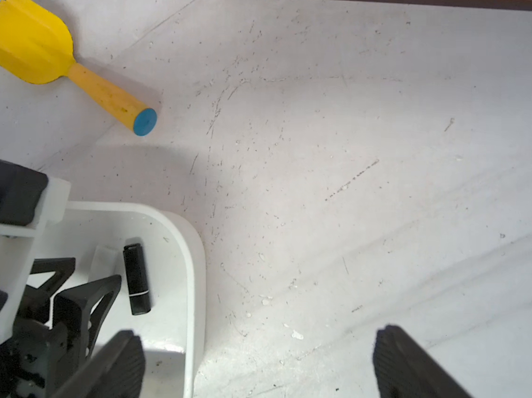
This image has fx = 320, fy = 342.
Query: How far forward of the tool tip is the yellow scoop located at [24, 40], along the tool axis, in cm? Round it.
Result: Close to 27 centimetres.
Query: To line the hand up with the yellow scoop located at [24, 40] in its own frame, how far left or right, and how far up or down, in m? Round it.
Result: To line the gripper up with the yellow scoop located at [24, 40] in its own frame, it should move 0.23 metres to the left and 0.05 metres up.
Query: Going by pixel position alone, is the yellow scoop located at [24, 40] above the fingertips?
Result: Yes.
